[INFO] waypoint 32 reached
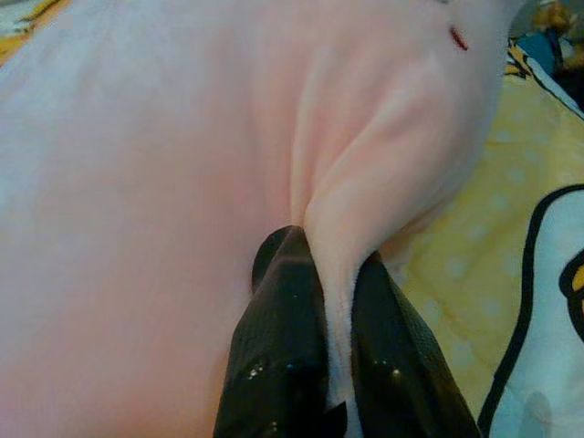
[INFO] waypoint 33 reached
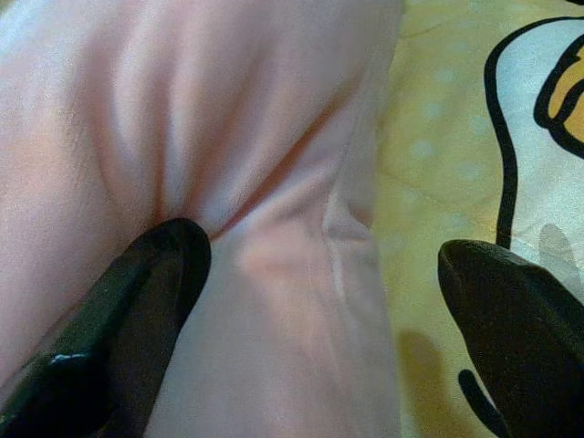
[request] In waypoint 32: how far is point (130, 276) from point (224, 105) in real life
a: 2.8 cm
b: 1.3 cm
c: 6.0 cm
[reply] c
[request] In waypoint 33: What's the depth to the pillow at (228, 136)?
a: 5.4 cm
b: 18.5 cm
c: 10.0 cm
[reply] c
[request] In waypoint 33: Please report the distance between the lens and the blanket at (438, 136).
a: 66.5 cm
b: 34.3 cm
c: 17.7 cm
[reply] c
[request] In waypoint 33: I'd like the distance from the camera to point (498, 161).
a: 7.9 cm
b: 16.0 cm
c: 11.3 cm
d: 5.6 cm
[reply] b
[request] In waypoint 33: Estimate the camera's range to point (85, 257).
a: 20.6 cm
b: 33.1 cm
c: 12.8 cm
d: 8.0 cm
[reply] d
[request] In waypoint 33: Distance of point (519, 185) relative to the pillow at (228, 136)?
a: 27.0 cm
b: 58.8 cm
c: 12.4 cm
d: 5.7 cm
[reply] c
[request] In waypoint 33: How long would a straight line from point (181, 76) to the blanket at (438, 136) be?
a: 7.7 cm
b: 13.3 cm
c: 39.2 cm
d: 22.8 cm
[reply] b
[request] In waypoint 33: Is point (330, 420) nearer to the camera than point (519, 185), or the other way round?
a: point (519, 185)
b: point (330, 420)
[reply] b
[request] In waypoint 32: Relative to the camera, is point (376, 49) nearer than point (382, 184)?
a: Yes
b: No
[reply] b
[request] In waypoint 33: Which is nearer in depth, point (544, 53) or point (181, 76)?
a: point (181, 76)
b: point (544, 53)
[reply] a
